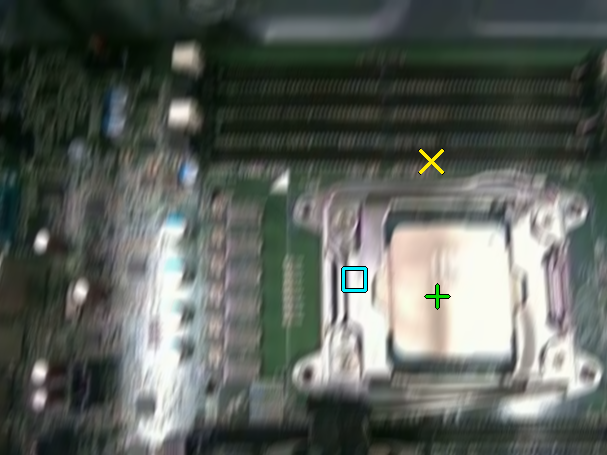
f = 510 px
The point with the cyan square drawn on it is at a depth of 17.4 centimeters.
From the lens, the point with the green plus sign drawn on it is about 17.0 centimeters away.
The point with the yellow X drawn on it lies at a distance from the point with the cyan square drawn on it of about 5.1 centimeters.
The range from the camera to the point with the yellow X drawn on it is 18.4 centimeters.
